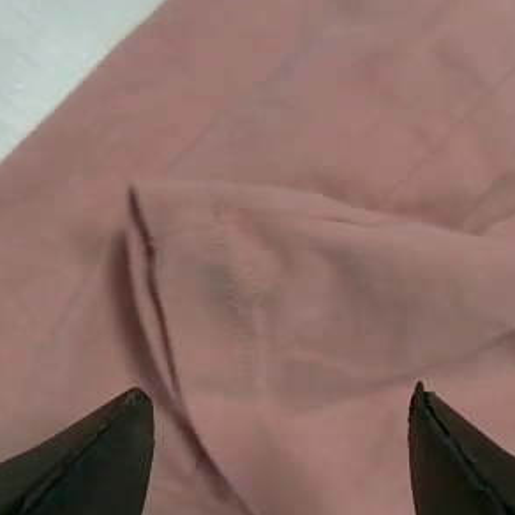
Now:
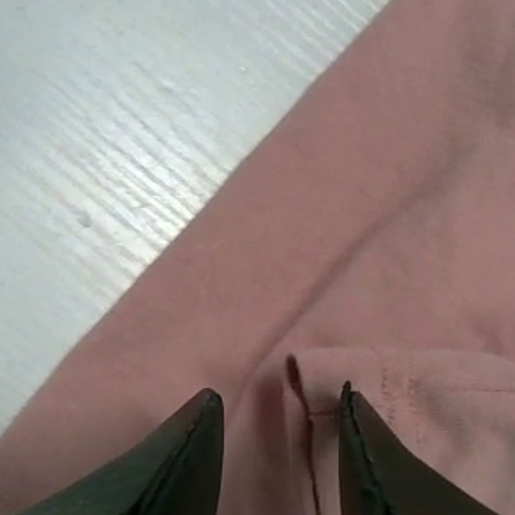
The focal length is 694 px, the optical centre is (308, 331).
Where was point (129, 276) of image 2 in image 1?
[8, 145]
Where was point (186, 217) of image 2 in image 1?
[61, 97]
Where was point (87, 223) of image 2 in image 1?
out of view
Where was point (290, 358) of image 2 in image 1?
[130, 191]
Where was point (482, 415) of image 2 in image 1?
[306, 237]
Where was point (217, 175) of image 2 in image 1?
[90, 61]
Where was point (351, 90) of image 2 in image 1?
out of view
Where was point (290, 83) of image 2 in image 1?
out of view
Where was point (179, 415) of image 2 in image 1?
on the gripper
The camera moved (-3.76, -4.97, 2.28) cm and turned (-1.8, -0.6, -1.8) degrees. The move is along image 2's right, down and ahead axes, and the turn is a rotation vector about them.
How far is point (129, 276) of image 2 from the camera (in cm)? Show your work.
In image 1: (8, 145)
Lens distortion: small
Without the rotation = (8, 145) rotated by (1.8, 0.6, 1.8) degrees = (20, 113)
Shift in y = 113 − 276 = -163 px
Pixels from centre = 113 − 331 = -218 px
Depth = (focal length × move down − pixels from centre × move ahead) / shift = (694 × (-4.97) − (-218) × 2.28) / (-163) = (-3449.18 − (-497.04)) / (-163) = -2952.14 / (-163) = 18.1 cm
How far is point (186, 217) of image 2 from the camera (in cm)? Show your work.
In image 1: (61, 97)
Lens distortion: small
Without the rotation = (61, 97) rotated by (1.8, 0.6, 1.8) degrees = (74, 66)
Shift in y = 66 − 217 = -151 px
Pixels from centre = 66 − 331 = -265 px
Depth = (focal length × move down − pixels from centre × move ahead) / shift = (694 × (-4.97) − (-265) × 2.28) / (-151) = (-3449.18 − (-604.2)) / (-151) = -2844.98 / (-151) = 18.8 cm
